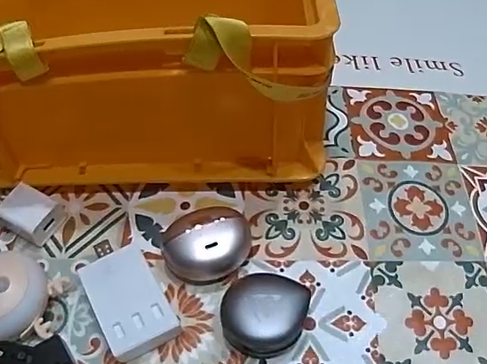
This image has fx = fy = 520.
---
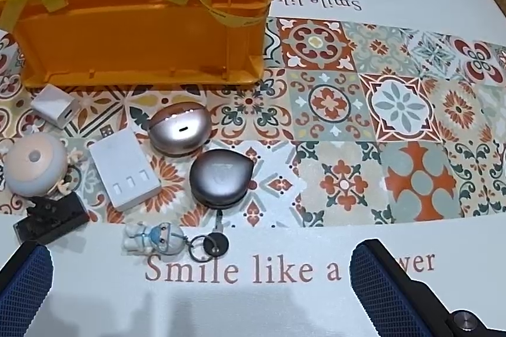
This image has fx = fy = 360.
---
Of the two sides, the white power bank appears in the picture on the left.
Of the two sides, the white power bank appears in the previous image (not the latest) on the left.
